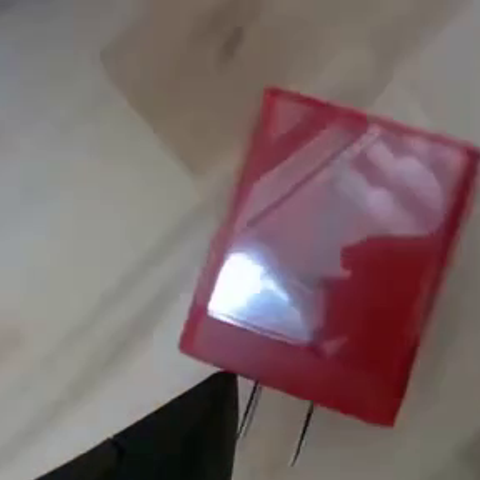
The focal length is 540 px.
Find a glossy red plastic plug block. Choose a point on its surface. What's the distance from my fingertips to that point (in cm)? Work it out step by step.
Where the fingertips would meet: pixel (366, 394), depth ≈ 10.9 cm
Glossy red plastic plug block: pixel (334, 242), depth ≈ 10.4 cm
Forward = object depth - fingertip depth = 10.4 - 10.9 = -0.5 cm
Right of the fingertips ≈ -0.7 cm
Down from the fingertips ≈ -3.0 cm
Distance = √(forward² + right² + down²) = √((-0.5)² + (-0.7)² + (-3.0)²) = 3.1 cm
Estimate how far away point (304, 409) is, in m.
0.13
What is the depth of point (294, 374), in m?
0.10
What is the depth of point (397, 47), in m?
0.13
